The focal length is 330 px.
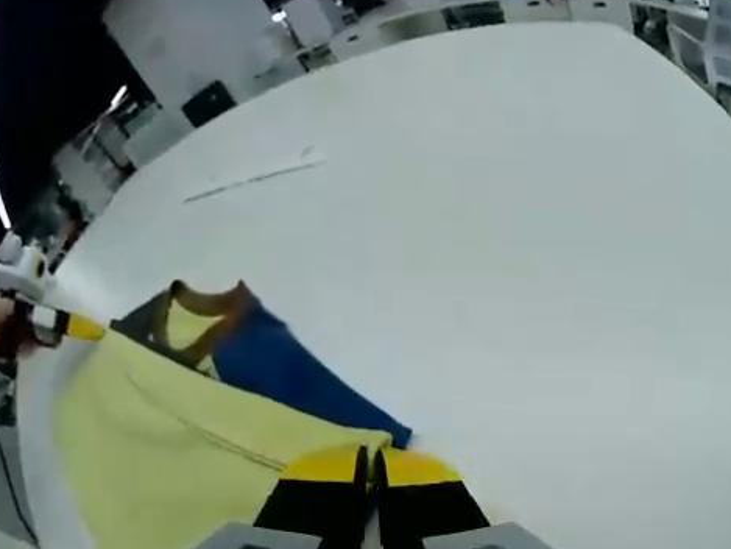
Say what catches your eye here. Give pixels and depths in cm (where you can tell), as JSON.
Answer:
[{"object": "strip", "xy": [253, 178], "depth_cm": 37.8}, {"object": "chair", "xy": [728, 38]}, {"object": "yellow fabric", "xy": [175, 445], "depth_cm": 15.1}]

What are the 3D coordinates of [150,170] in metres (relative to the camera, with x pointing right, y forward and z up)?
(-0.890, 1.118, 0.451)

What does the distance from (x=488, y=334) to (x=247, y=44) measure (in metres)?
3.290

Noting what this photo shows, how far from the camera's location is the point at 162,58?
2.226m

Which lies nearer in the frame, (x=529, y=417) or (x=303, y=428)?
(x=529, y=417)

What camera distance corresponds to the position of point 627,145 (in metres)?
0.170

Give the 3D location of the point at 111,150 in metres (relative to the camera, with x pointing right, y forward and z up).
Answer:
(-4.064, 3.881, 2.102)

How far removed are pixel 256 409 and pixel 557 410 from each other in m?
0.132

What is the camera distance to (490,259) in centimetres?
15.9

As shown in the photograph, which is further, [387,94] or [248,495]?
[387,94]

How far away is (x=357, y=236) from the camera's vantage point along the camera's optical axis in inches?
8.44

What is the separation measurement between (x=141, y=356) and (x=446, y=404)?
0.232 metres

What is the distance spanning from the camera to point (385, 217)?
21.6cm

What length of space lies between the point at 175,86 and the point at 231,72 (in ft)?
2.075

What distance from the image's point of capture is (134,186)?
1084 mm

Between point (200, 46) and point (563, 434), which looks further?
point (200, 46)

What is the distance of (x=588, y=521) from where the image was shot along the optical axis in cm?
6.8

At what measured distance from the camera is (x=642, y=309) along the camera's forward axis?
0.347ft
